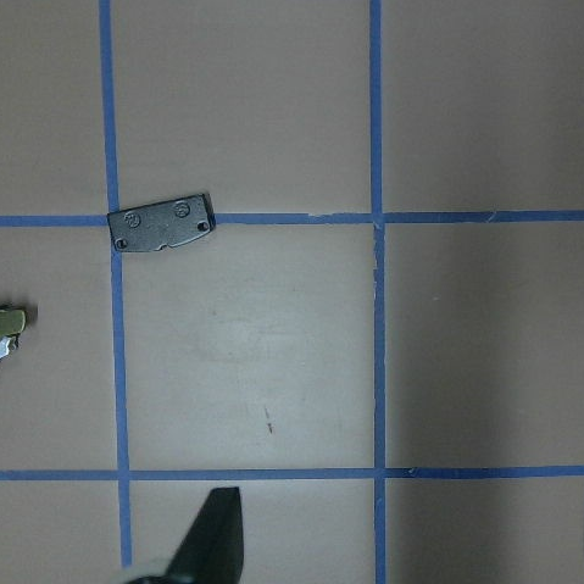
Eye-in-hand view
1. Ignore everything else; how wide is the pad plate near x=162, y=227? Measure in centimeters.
About 4.1 cm across.
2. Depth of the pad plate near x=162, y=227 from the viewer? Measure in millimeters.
About 506 mm.
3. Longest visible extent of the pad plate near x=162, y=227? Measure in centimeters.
9.3 cm or so.
